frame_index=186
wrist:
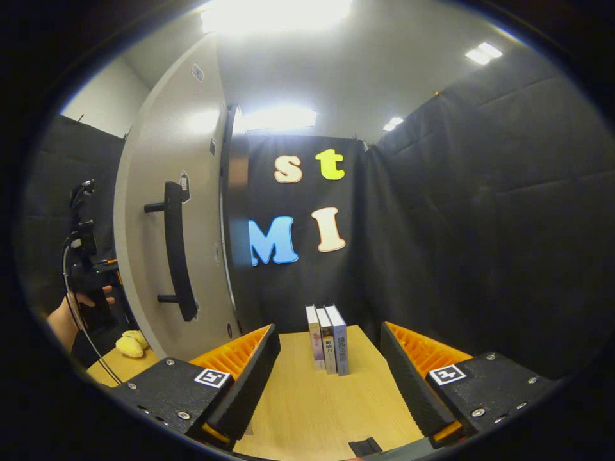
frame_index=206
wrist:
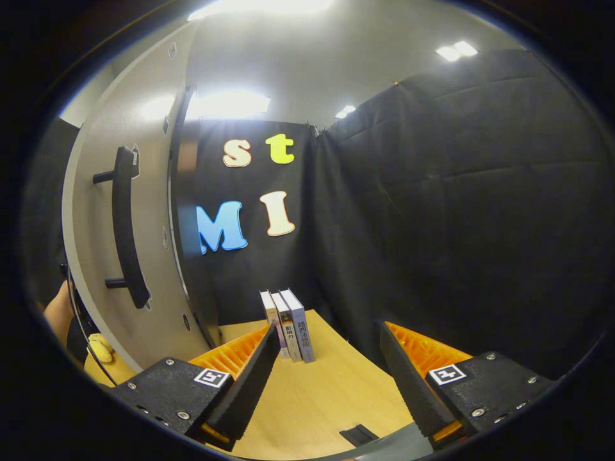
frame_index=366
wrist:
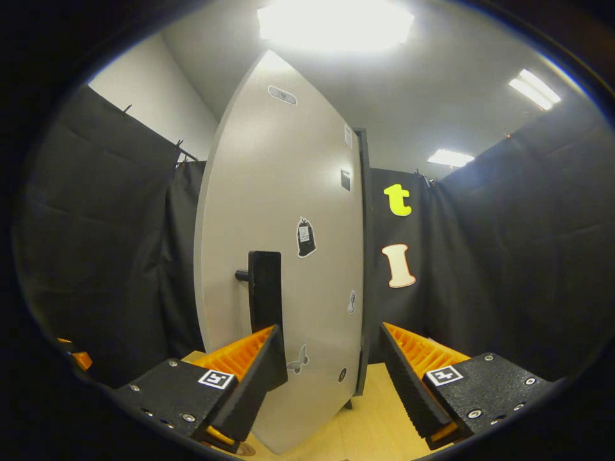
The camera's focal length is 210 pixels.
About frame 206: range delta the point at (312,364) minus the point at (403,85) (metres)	-0.16
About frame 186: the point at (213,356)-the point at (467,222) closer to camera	point at (213,356)
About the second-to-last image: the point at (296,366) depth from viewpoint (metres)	0.48
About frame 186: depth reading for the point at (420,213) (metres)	0.85
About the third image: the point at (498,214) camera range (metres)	0.68
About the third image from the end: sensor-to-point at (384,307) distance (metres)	0.99
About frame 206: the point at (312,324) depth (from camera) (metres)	0.76
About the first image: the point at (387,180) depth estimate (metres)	1.15
